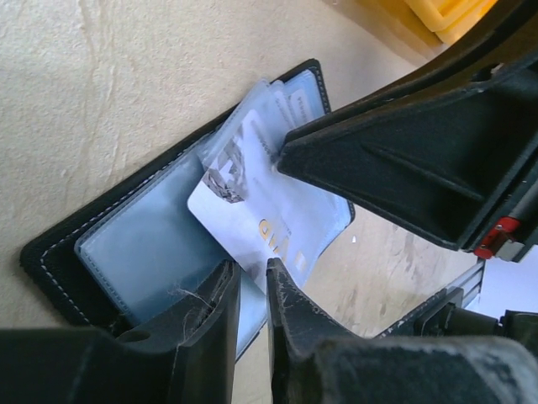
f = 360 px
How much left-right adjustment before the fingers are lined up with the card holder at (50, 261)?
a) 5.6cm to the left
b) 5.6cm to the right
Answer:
a) 5.6cm to the left
